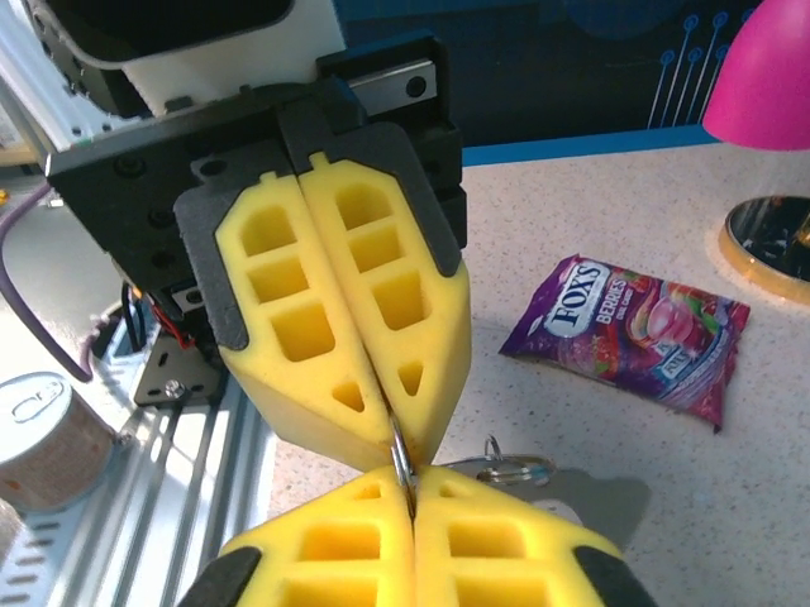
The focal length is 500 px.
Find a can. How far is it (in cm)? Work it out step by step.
Position in the image: (57, 443)
Edges: (57, 374), (57, 508)
Span in pixels = 508 - 374 = 134 px
Actual span ≈ 9.0 cm
Depth = focal length · actual span / span in pixels = 500 · 9.0 / 134 = 33.6 cm
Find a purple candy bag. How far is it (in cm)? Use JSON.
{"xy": [642, 334], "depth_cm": 37.8}
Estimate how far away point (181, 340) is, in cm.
42.8
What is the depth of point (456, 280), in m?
0.101
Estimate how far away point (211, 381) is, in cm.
40.1
